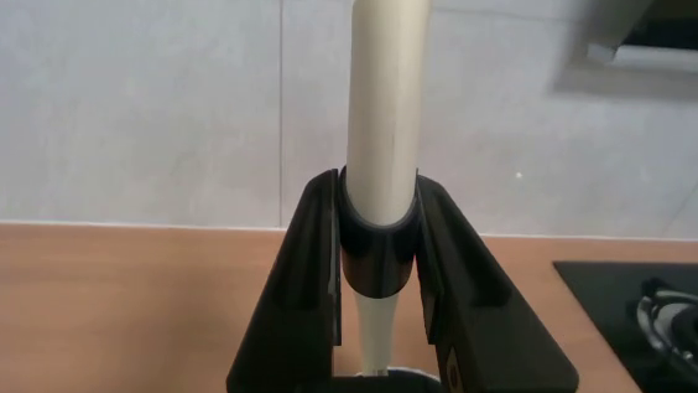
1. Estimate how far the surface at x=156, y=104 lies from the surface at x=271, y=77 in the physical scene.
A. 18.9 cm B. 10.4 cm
A
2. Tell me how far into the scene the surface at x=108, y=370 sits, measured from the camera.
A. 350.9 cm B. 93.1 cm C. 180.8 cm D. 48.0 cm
D
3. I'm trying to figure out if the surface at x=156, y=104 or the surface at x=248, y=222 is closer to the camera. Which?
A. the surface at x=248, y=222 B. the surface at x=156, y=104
B
